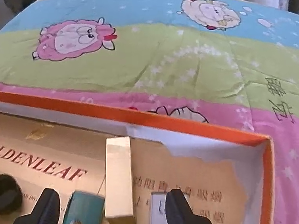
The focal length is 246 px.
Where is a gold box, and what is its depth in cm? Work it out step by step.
Position in the image: (119, 180)
Endpoints: (104, 182), (132, 180)
Size in the image = sqrt((132 - 104)**2 + (182 - 180)**2) = 28 px
Physical size ~ 1.8 cm
Distance = focal length * physical size / size in the image = 246 * 1.8 / 28 = 15.8 cm
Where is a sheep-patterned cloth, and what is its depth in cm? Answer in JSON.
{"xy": [178, 57], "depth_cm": 25.2}
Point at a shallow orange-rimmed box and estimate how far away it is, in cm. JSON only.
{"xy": [119, 113], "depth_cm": 17.8}
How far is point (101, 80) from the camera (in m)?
0.248
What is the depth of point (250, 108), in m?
0.200
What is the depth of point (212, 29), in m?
0.282
